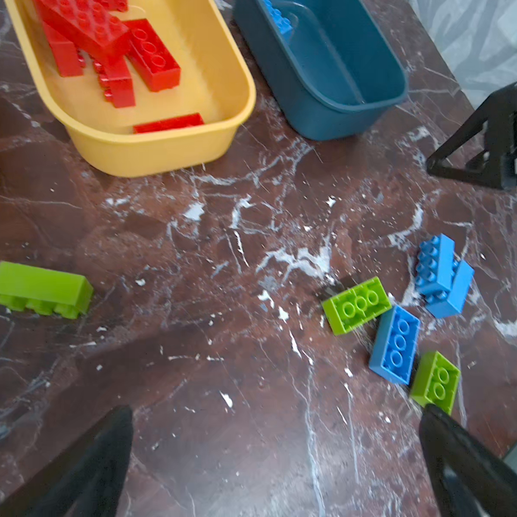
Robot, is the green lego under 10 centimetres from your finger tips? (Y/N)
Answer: N
